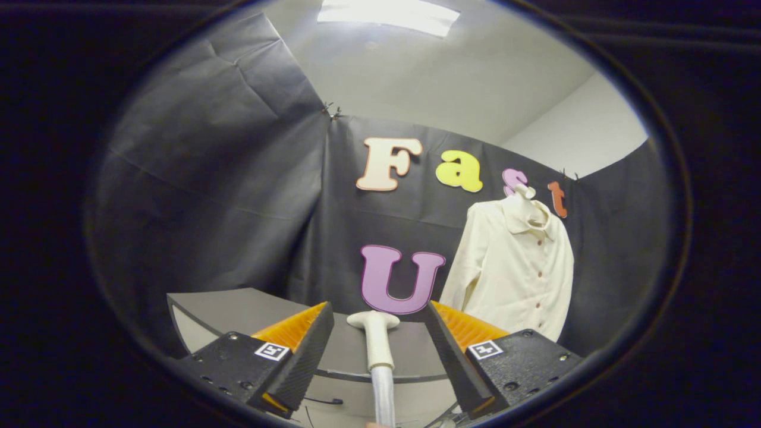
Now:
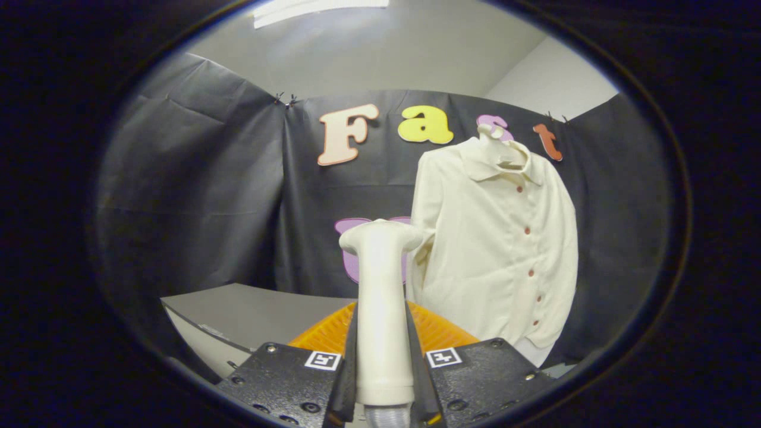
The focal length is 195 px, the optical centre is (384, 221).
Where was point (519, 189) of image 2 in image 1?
[539, 242]
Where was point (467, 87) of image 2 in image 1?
[489, 133]
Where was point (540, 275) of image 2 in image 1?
[543, 307]
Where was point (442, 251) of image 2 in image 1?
[484, 284]
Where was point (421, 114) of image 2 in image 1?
[458, 159]
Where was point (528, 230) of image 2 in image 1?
[540, 274]
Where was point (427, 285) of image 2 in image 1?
[470, 309]
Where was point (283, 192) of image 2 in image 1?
[317, 206]
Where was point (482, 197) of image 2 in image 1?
[514, 246]
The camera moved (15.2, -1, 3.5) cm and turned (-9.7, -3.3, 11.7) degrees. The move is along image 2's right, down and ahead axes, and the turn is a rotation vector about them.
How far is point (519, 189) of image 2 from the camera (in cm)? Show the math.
Match in image 1: (539, 242)
Lens distortion: too large to triangulate
Estimated depth ≈ 34.6 cm
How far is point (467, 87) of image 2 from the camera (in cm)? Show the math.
Match in image 1: (489, 133)
Lens distortion: too large to triangulate
Estimated depth ≈ 184.9 cm
